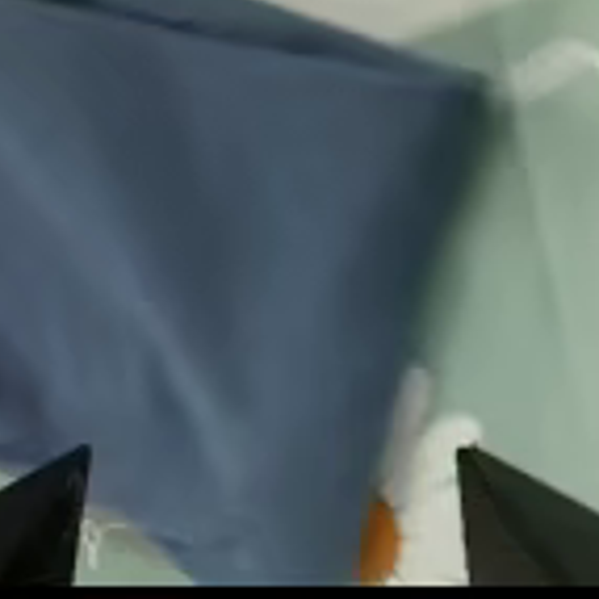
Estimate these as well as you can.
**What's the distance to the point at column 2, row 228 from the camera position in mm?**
369 millimetres

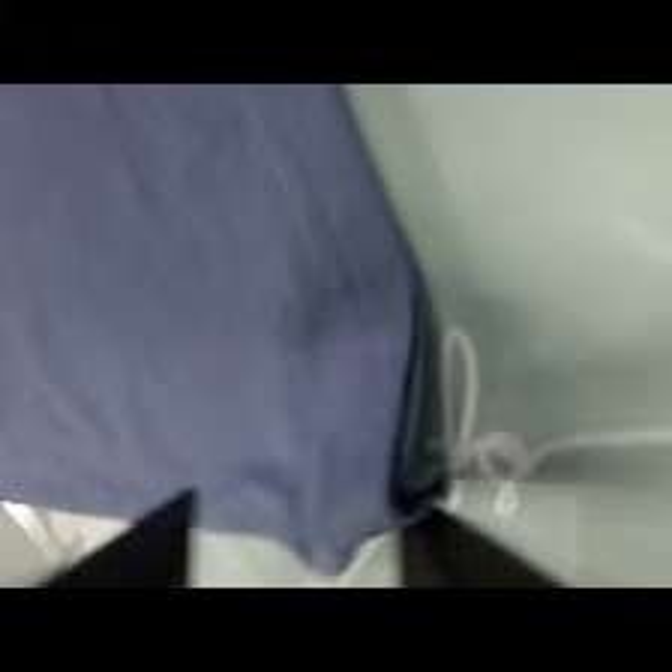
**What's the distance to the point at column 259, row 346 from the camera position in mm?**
182 millimetres

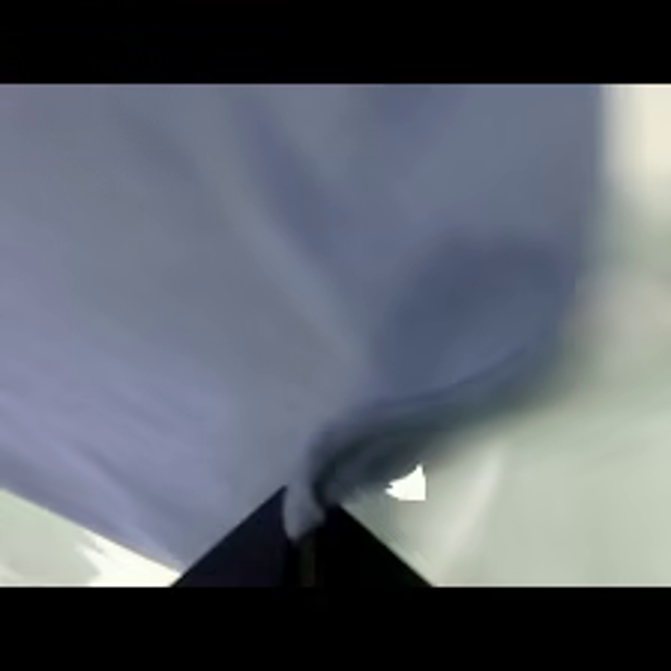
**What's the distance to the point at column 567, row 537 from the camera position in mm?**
171 millimetres

